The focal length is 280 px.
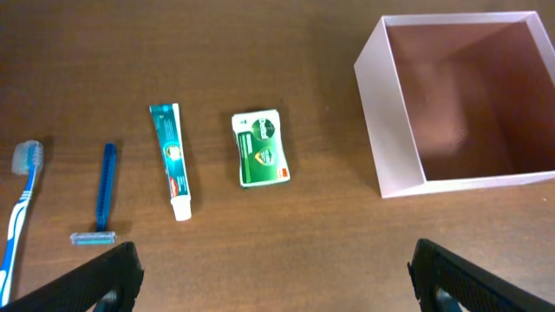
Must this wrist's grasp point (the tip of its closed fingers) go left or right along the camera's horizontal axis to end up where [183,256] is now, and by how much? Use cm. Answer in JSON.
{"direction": "left", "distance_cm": 10.3}

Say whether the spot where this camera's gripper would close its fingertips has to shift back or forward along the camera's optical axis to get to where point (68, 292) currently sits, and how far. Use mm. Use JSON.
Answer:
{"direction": "back", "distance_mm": 31}

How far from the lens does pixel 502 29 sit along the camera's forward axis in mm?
347

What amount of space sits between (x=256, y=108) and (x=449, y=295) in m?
0.317

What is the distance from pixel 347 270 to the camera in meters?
0.315

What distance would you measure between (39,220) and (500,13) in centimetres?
57.5

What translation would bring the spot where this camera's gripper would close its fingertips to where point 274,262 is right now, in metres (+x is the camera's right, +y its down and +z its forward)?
(-0.003, 0.084, 0.217)

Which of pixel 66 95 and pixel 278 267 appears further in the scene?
pixel 66 95

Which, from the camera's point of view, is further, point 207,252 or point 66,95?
point 66,95

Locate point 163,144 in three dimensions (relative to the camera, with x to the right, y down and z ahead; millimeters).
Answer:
(-133, -14, 325)

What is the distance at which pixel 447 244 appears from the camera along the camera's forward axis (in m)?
0.333

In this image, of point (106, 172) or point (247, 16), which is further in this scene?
point (247, 16)

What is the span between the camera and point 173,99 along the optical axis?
363 mm

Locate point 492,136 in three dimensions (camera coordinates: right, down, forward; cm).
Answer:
(29.2, -2.7, 38.1)

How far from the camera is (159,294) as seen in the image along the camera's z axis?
29.4 cm

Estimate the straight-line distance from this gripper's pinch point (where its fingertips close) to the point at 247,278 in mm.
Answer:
235

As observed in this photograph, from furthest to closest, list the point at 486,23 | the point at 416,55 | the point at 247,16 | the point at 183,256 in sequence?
the point at 247,16 → the point at 416,55 → the point at 486,23 → the point at 183,256

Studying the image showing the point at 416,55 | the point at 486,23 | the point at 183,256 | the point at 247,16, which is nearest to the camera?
the point at 183,256

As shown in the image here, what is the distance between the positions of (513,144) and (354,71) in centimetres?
23.0

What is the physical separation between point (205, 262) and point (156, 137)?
161 mm

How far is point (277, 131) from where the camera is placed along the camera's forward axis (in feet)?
1.083

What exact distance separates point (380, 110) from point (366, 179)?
8.6 cm

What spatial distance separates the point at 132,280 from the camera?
9.0 centimetres

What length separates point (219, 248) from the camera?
0.313m

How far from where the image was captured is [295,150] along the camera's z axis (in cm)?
35.4

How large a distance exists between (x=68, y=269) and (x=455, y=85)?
0.537 metres

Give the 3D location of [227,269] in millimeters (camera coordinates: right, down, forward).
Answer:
(-55, 124, 306)
